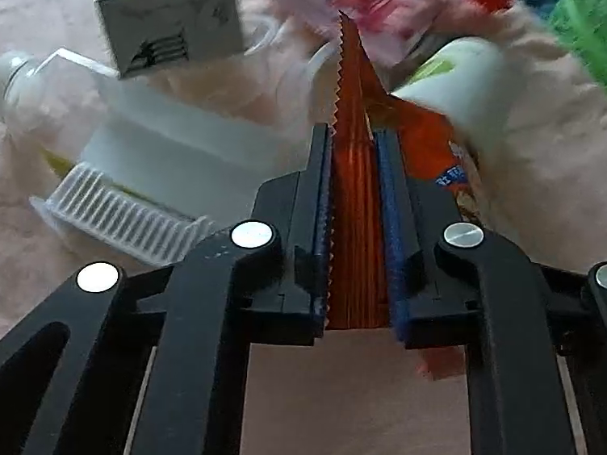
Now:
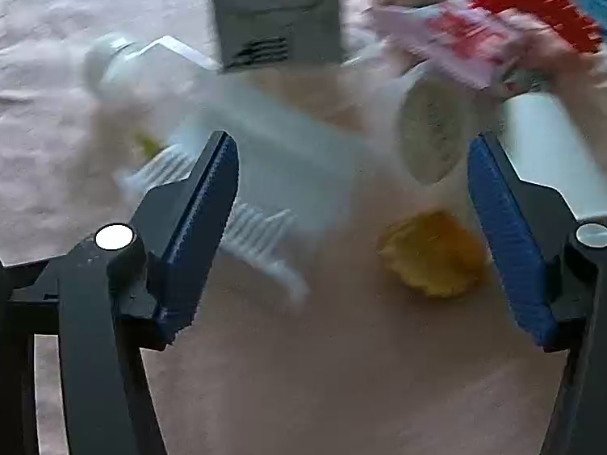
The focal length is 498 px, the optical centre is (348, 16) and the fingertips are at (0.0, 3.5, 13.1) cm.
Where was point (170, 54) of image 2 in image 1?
[70, 65]
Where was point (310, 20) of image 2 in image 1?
[203, 13]
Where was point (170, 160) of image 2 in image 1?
[81, 178]
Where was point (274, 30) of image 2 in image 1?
[169, 27]
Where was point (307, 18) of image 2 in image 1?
[199, 11]
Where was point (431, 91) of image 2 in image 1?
[338, 72]
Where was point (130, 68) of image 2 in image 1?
[32, 85]
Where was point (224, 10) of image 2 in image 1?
[115, 13]
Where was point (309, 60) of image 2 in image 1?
[209, 54]
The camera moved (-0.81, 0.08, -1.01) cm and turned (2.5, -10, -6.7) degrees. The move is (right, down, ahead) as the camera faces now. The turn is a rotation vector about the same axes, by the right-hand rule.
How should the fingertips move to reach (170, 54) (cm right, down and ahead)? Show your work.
Same point in image 1: (70, 65)
Lens distortion: too large to triangulate
Estimated depth ≈ 28.8 cm
Right of the camera ≈ -10.8 cm
Down from the camera ≈ 2.3 cm
From the fingertips = (right, down, depth) - fingertips = (-10.8, 2.3, 28.8) - (0.0, 3.5, 13.1) = (-10.8, -1.2, 15.7) cm
Between the fingers? no
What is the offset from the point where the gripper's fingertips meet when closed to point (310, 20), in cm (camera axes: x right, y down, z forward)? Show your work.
Same point in image 1: (203, 13)
Lens distortion: too large to triangulate
Estimated depth ≈ 23.6 cm
Right of the camera = (x - centre x) · depth / focal length = (310 - 348) · 23.6 / 498 = -1.8 cm
Down from the camera = (y - centre y) · depth / focal length = (20 - 16) · 23.6 / 498 = 0.2 cm
From the fingertips = (right, down, depth) - fingertips = (-1.8, 0.2, 23.6) - (0.0, 3.5, 13.1) = (-1.8, -3.3, 10.5) cm
Between the fingers? no
